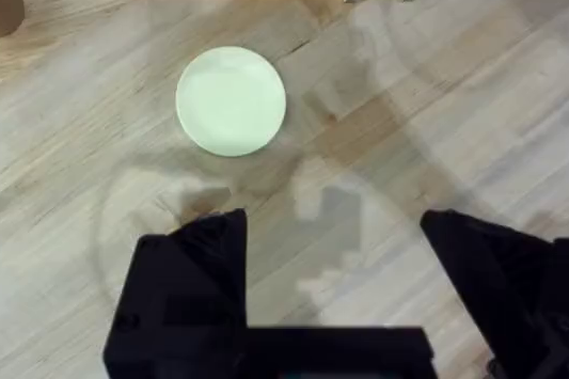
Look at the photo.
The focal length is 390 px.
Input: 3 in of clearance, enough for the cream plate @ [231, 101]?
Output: Nope.
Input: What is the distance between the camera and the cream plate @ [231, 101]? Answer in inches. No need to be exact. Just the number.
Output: 16
